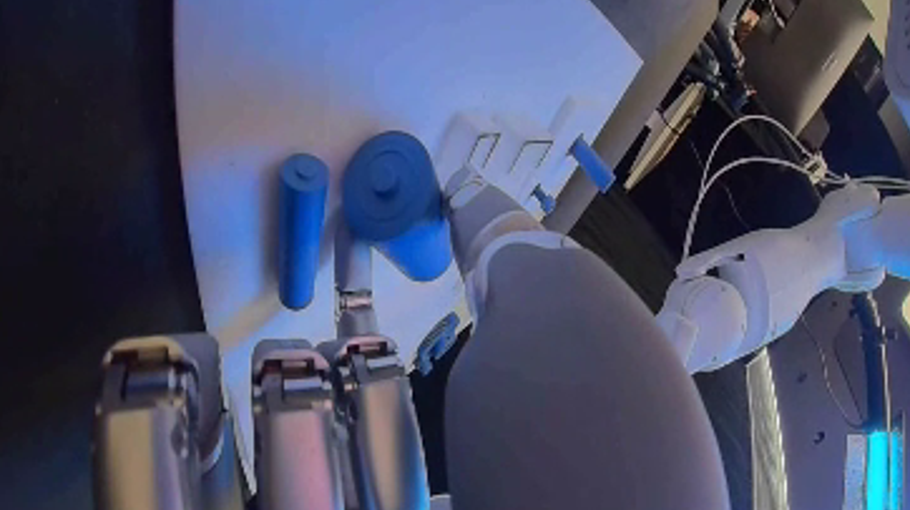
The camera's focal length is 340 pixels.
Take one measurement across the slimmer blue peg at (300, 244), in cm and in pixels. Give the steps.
Actual size ~ 4.8 cm
Edge pixels: (298, 310), (305, 154)
Size in pixels = sqrt((305 - 298)**2 + (310 - 154)**2) = 156 px
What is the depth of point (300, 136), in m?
0.09
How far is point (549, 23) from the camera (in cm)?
13.9
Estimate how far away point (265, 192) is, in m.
0.10
